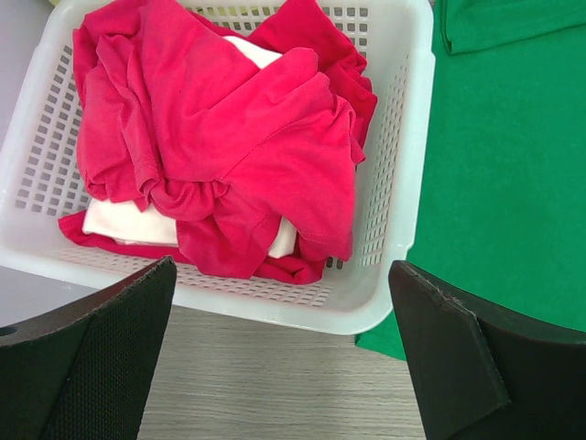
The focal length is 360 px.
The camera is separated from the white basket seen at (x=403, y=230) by 23.0 centimetres.
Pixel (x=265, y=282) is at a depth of 29.4 centimetres.
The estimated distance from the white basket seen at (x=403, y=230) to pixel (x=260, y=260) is 12.1 centimetres.
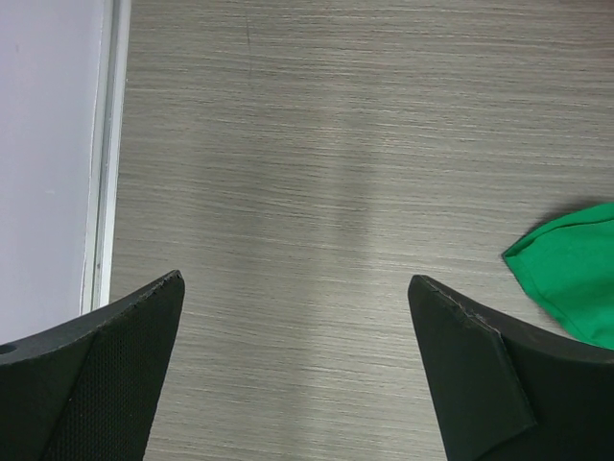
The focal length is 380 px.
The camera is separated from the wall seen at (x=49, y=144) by 34.9 centimetres.
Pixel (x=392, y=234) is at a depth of 33.6 centimetres.
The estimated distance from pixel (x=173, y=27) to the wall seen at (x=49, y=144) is 16.0 centimetres.
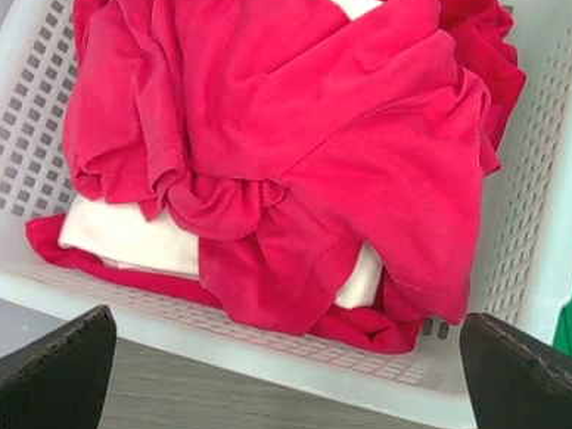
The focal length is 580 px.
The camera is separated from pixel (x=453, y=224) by 27.9 centimetres.
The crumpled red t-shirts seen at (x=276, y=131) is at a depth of 29.0 centimetres.
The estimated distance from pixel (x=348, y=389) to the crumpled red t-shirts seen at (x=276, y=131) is 12.9 centimetres.
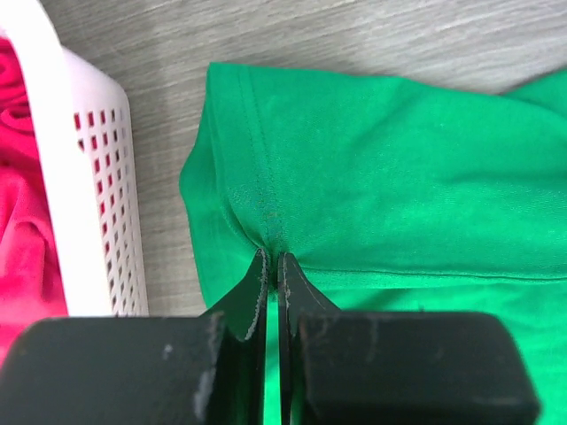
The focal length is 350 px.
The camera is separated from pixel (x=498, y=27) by 17.2 centimetres.
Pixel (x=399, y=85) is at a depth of 18.1 centimetres.
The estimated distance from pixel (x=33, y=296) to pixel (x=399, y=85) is 20.8 centimetres.
